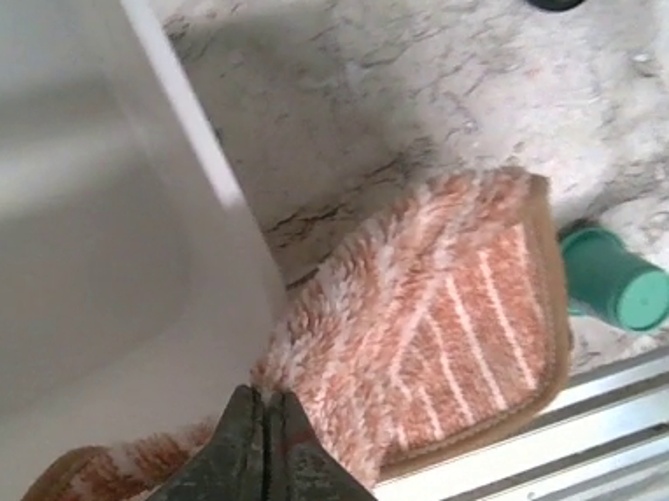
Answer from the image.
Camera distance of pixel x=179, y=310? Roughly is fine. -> 243 millimetres
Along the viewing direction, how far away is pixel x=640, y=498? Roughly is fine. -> 351 millimetres
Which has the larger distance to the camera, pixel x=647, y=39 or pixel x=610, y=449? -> pixel x=610, y=449
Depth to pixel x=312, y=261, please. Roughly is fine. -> 254 millimetres
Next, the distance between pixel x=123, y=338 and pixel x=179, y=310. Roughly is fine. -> 23 millimetres
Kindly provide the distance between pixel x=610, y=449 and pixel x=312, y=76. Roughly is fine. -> 235 millimetres
